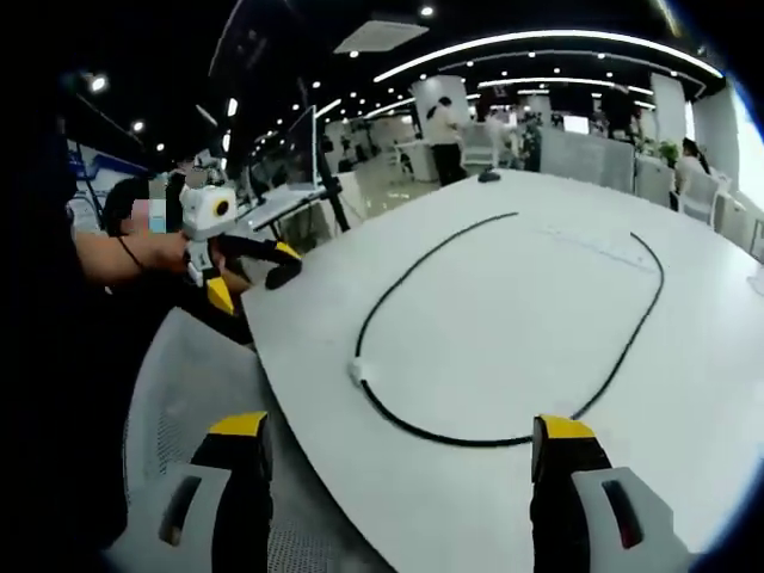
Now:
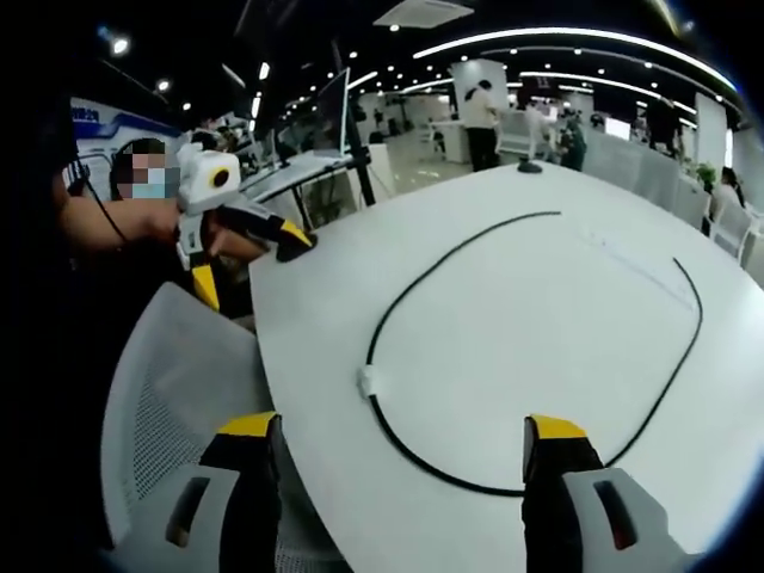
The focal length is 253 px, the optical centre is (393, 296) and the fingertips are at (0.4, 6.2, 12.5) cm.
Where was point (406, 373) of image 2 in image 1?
[392, 359]
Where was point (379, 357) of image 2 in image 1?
[366, 350]
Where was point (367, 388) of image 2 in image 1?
[358, 375]
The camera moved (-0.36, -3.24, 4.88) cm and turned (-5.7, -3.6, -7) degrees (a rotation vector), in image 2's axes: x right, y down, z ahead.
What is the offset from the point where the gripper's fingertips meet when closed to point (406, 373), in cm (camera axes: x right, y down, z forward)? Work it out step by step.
Match in image 1: (392, 359)
Lens distortion: small
Without the rotation = (392, 359) rotated by (5.7, 3.6, 7) degrees = (402, 333)
Shift in y = 333 - 373 = -40 px
Pixels from centre = 333 - 296 = 37 px
Depth = (focal length × move down - pixels from centre × move ahead) / shift = (253 × (-3.24) - 37 × 4.88) / (-40) = (-819.72 - 180.56) / (-40) = -1000.28 / (-40) = 25.0 cm
Right of the camera ≈ 1.3 cm
Down from the camera ≈ 7.8 cm
Offset = (right, down, depth) - fingertips = (1.3, 7.8, 25.0) - (0.4, 6.2, 12.5) = (0.9, 1.6, 12.5) cm
If I closed now, would that point be between the fingertips? no
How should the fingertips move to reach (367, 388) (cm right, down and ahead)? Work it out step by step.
Match in image 1: (358, 375)
Lens distortion: small
Without the rotation = (358, 375) rotated by (5.7, 3.6, 7) degrees = (367, 344)
Shift in y = 344 - 388 = -44 px
Pixels from centre = 344 - 296 = 48 px
Depth = (focal length × move down - pixels from centre × move ahead) / shift = (253 × (-3.24) - 48 × 4.88) / (-44) = (-819.72 - 234.24) / (-44) = -1053.96 / (-44) = 24.0 cm
Right of the camera ≈ -2.6 cm
Down from the camera ≈ 9.2 cm
Offset = (right, down, depth) - fingertips = (-2.6, 9.2, 24.0) - (0.4, 6.2, 12.5) = (-3.0, 3.0, 11.5) cm
If I closed now, would that point be between the fingertips? no
